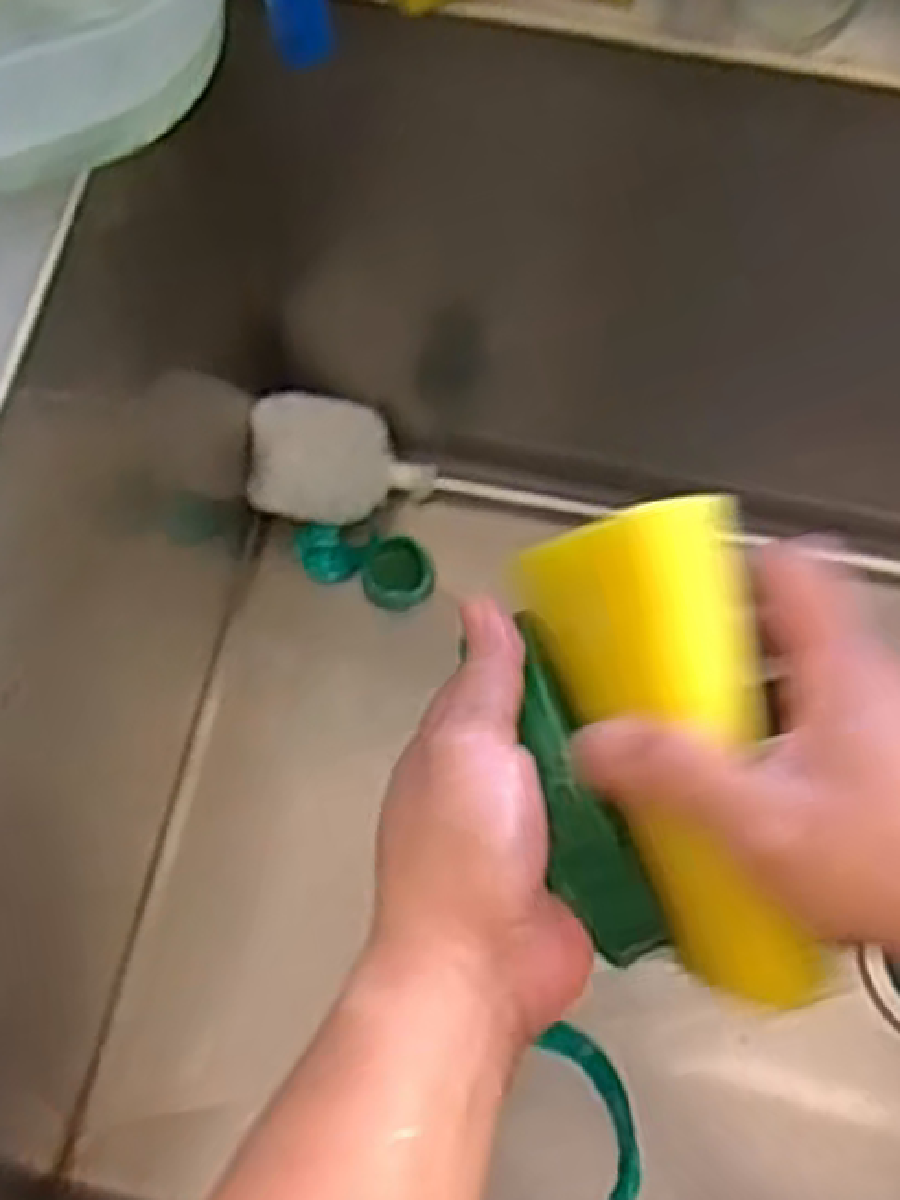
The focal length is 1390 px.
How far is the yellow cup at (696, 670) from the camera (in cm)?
41.5
